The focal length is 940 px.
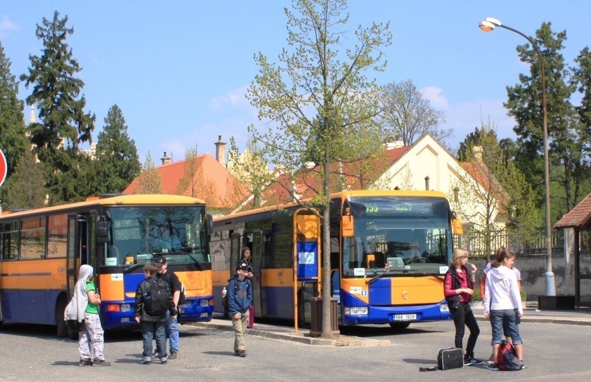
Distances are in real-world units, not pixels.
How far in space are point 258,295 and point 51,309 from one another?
5741 millimetres

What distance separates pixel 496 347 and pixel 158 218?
29.6 feet

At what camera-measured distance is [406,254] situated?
20302 mm

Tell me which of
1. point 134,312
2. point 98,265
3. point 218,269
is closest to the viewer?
point 134,312

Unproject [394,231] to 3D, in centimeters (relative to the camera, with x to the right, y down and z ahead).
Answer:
(215, 87, 2034)

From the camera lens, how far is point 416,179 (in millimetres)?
64778

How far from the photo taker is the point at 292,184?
2105 centimetres

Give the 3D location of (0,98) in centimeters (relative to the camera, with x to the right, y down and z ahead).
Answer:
(-2452, -767, 7822)

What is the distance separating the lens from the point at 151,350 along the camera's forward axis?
15.9 metres

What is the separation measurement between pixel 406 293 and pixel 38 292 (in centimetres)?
884

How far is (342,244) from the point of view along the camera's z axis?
20260mm

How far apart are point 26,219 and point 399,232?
9.27 meters

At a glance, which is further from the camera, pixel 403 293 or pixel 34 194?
pixel 34 194

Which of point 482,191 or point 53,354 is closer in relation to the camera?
point 53,354

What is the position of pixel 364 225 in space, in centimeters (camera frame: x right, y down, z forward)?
(149, 74, 2018)

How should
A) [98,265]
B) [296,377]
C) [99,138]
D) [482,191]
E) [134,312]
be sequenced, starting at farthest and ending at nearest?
[99,138] → [482,191] → [98,265] → [134,312] → [296,377]

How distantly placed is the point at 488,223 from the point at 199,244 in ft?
86.8

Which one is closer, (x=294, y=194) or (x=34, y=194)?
(x=294, y=194)

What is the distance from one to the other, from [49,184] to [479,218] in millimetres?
31662

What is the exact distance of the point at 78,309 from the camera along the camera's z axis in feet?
51.3

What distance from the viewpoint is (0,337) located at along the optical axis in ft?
76.4

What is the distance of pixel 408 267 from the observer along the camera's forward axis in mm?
20236

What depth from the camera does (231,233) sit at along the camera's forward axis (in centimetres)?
2691
